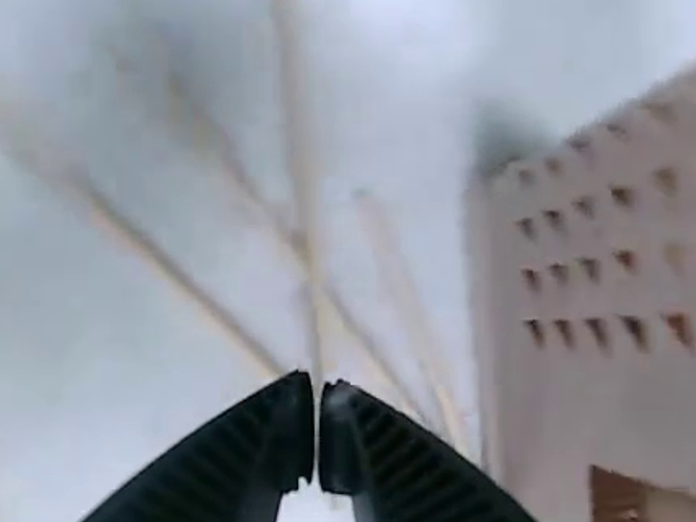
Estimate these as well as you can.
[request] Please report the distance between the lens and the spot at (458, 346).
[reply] Around 248 mm.
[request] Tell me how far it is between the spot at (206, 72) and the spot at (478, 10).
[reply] Around 104 mm.
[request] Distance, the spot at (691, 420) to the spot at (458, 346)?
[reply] Around 101 mm.
